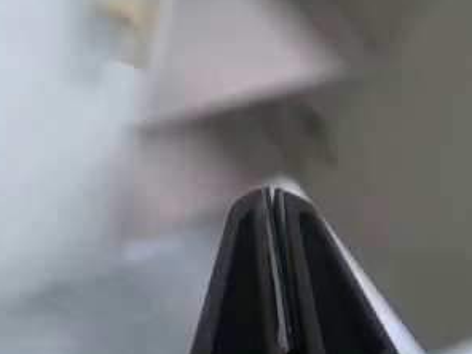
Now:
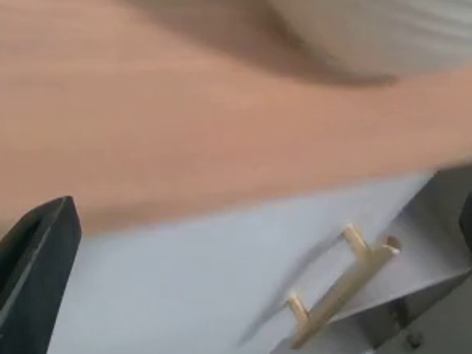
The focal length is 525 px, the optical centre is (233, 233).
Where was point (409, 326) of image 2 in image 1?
[327, 139]
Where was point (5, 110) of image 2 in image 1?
out of view
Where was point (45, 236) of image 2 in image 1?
on the gripper
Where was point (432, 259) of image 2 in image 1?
[331, 46]
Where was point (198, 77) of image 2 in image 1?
out of view
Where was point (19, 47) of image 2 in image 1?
out of view
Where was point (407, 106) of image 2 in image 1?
out of view
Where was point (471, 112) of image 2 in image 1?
out of view
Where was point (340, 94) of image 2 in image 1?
out of view
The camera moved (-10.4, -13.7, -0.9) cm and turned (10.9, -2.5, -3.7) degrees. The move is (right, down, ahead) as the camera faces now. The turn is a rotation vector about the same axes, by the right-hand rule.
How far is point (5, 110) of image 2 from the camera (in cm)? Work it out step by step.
In image 1: out of view, so can't triangulate
Estimated depth ≈ 14.8 cm
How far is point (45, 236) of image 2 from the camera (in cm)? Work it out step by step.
In image 1: it moves with the camera, so can't triangulate
Estimated depth ≈ 11.0 cm
